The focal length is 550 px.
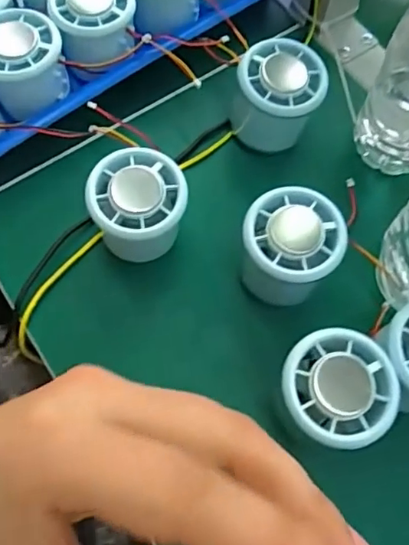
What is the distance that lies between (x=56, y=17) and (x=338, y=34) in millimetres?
215

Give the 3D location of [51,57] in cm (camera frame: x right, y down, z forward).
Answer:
(-9.7, -13.7, 34.3)

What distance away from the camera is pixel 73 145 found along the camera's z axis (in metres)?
0.378

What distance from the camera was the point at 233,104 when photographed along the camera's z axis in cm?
39.5

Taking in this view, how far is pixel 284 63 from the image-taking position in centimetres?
33.9

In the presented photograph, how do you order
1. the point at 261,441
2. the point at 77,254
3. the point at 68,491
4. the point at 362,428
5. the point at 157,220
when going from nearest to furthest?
the point at 68,491 < the point at 261,441 < the point at 362,428 < the point at 157,220 < the point at 77,254

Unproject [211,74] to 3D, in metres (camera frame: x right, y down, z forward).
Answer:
(0.005, -0.151, 0.409)

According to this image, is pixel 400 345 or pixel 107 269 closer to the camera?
pixel 400 345

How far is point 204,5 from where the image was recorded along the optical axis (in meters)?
0.387

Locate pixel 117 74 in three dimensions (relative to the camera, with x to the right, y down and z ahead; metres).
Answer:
(-0.059, -0.136, 0.369)

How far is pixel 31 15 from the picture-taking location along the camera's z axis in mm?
346

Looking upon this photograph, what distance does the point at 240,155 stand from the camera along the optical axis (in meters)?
0.387

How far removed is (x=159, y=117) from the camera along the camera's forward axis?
0.400 meters

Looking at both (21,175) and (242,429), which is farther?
(21,175)

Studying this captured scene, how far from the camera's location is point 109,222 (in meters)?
0.306

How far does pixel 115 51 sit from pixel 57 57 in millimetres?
42

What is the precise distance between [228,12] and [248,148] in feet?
0.332

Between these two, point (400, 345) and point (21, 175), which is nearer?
point (400, 345)

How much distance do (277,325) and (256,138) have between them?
13.3 cm

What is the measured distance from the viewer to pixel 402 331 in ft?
0.935

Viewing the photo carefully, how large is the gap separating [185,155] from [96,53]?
0.298ft

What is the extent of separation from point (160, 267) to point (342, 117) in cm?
17.6

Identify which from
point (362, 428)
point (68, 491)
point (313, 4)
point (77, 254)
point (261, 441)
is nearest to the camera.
point (68, 491)
